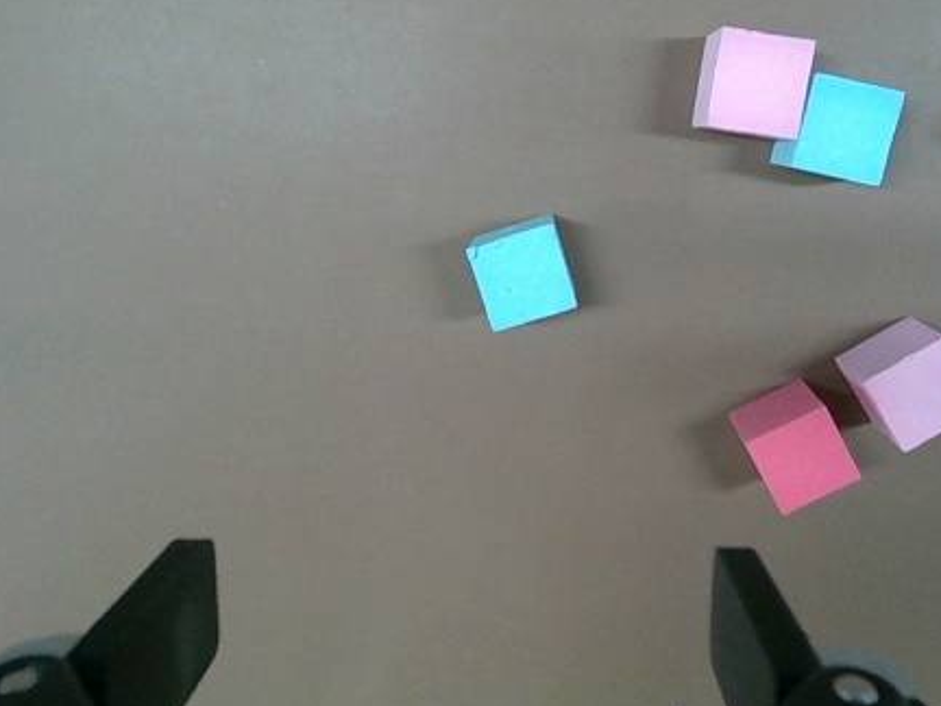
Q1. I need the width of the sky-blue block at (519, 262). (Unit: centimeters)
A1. 5.9 centimeters.

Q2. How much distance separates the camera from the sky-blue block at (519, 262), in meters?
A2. 0.554 meters.

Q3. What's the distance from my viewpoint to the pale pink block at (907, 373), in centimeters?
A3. 56.0 centimeters.

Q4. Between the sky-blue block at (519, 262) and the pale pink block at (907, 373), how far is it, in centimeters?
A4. 26.9 centimeters.

